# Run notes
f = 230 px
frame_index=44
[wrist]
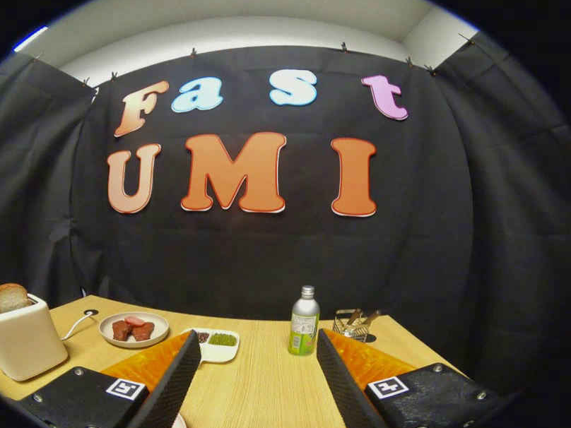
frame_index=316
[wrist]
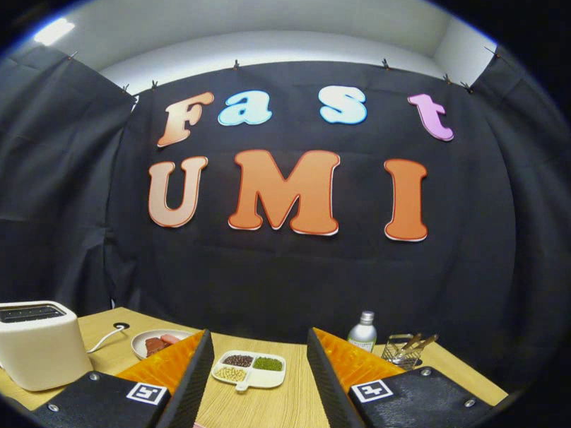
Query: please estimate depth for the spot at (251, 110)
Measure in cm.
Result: ~88.9 cm
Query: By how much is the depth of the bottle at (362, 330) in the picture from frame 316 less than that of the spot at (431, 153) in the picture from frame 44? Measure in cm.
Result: 37.9 cm
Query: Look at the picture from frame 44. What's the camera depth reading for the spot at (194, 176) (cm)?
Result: ~77.8 cm
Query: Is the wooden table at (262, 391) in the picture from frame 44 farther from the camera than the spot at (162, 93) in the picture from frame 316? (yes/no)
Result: no
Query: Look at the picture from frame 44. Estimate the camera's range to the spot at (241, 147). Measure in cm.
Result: ~78.3 cm
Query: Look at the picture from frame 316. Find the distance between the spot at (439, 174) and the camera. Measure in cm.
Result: ~68.4 cm
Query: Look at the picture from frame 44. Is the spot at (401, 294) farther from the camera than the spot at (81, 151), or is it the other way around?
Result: the spot at (81, 151)
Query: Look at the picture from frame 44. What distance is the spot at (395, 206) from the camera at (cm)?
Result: ~73.4 cm
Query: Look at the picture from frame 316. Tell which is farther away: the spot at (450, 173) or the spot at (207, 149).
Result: the spot at (207, 149)
